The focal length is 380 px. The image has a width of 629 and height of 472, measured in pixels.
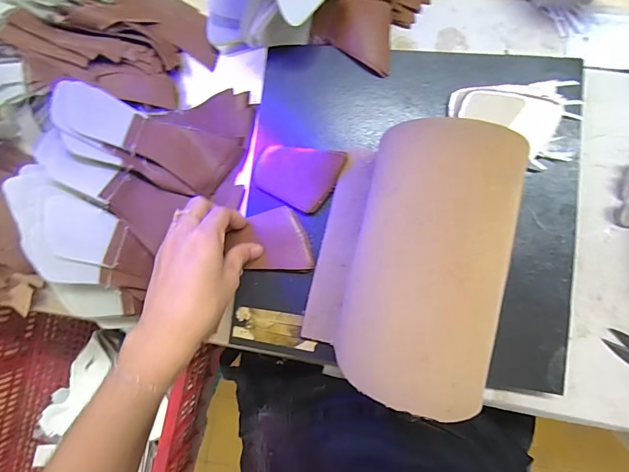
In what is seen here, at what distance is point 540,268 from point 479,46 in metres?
0.22

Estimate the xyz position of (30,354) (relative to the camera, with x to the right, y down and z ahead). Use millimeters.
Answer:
(-596, 248, 795)

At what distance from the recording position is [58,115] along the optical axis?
321mm

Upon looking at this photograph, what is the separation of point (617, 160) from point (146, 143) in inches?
17.49

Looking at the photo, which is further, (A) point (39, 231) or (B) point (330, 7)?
(B) point (330, 7)

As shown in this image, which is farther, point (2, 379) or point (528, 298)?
point (2, 379)

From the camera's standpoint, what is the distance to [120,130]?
345mm

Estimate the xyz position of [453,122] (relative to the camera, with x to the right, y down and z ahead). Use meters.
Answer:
(0.087, -0.070, 0.236)

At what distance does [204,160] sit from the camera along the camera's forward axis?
37.8 cm

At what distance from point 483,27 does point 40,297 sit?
1.801ft

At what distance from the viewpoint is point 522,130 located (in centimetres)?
32.8

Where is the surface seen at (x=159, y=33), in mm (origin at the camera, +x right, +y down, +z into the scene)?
(-167, -219, 409)

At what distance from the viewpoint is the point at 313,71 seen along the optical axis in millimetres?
378

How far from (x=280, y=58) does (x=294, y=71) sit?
0.78 inches

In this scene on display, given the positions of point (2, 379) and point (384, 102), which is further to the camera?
point (2, 379)

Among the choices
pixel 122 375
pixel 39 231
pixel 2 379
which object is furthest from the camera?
pixel 2 379

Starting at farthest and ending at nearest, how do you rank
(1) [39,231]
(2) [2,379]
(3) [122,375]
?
(2) [2,379], (1) [39,231], (3) [122,375]

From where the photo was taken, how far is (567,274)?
0.34 m

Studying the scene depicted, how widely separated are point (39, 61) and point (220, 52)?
0.578ft

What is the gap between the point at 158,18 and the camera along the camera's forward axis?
412 mm

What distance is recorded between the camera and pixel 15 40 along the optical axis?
1.233ft

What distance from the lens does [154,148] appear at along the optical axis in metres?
0.36

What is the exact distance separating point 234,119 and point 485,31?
0.27m
